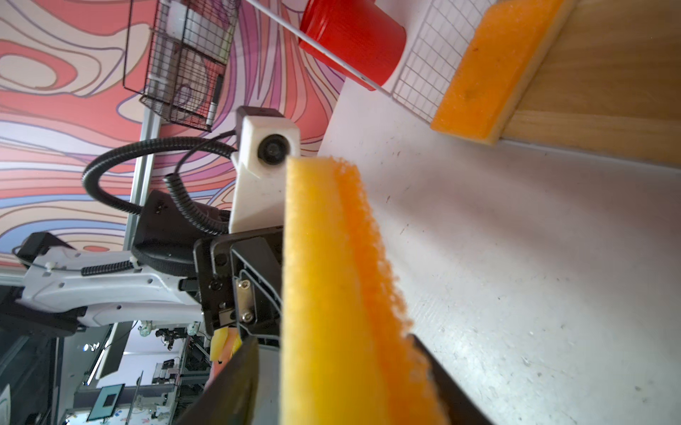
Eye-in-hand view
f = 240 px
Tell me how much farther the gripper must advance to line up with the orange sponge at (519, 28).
Only counting the approach direction, the orange sponge at (519, 28) is forward of the fingertip plane by 0.185 meters.

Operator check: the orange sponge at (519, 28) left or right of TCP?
The orange sponge at (519, 28) is positioned to the gripper's right.

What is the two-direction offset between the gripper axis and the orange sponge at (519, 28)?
Aligning the claw with the orange sponge at (519, 28) in the tool frame takes 0.168 meters right and 0.127 meters up.

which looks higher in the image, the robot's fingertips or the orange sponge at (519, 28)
In the image, the orange sponge at (519, 28) appears higher than the robot's fingertips.

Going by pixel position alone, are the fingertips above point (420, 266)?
No.

